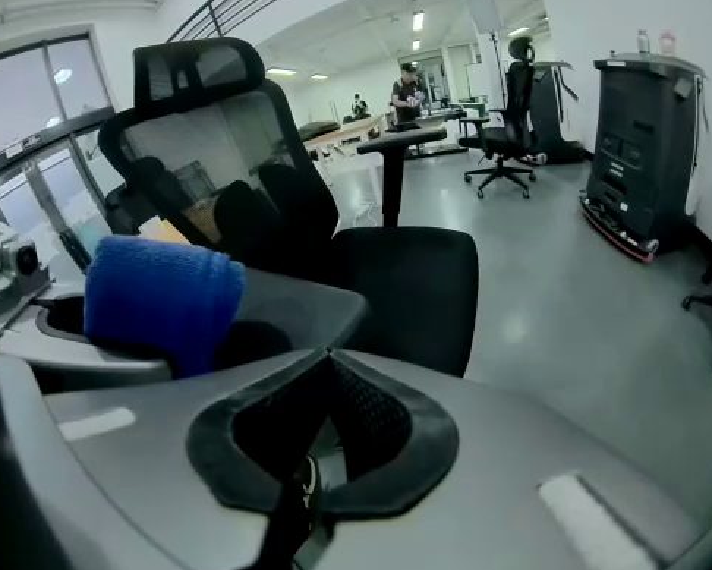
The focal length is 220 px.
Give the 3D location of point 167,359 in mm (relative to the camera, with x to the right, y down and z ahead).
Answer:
(-99, 46, 96)

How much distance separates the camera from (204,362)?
11.1cm

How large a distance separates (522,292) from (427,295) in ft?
2.795

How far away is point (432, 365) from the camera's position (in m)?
0.400

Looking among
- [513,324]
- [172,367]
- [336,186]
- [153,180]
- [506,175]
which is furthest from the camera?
[336,186]

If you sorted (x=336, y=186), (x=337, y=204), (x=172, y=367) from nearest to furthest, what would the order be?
(x=172, y=367)
(x=337, y=204)
(x=336, y=186)

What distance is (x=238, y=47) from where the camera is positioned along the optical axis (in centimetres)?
30.1

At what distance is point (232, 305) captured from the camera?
0.108 m

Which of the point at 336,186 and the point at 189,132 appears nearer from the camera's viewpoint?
the point at 189,132

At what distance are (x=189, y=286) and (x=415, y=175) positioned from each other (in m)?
2.731

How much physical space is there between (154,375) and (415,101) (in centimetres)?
370.5

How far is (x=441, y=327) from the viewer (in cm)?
44.4

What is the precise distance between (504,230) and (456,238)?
3.506 ft

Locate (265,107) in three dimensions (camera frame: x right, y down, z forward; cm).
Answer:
(-24.6, -48.6, 45.7)

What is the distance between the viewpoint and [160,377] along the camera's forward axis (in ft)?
0.298

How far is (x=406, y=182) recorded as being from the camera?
2271mm

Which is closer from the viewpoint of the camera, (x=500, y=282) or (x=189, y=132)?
(x=189, y=132)

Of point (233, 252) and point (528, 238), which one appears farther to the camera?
point (528, 238)

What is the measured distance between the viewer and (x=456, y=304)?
0.469 meters

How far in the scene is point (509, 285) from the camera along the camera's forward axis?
1.067m

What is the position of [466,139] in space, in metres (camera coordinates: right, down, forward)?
(0.958, -1.153, 1.502)

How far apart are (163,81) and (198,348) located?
0.526 metres

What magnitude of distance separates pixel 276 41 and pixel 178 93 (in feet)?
12.429
